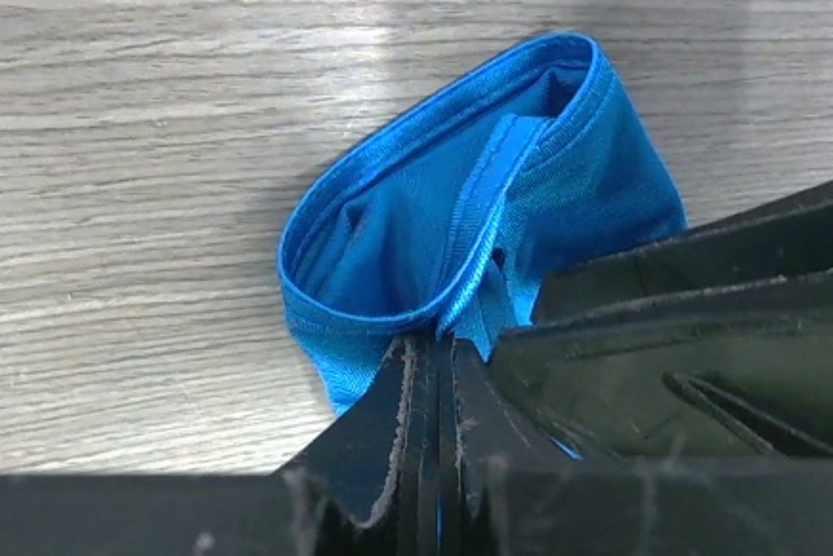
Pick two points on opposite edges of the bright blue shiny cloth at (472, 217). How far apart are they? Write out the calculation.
Actual size: about 8.3 cm
Edge pixels: (294, 334), (634, 111)
Size in the image = sqrt((634 - 294)^2 + (334 - 111)^2) = 407 px
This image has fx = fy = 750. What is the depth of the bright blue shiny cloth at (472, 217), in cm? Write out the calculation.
Depth = focal length * actual size / size in the image = 750 * 8.3 / 407 = 15.3 cm
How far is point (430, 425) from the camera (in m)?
0.097
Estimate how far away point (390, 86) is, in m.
0.155
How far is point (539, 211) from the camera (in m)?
0.154
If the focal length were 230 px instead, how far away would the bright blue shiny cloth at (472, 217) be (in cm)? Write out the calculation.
Depth = focal length * actual size / size in the image = 230 * 8.3 / 407 = 4.7 cm
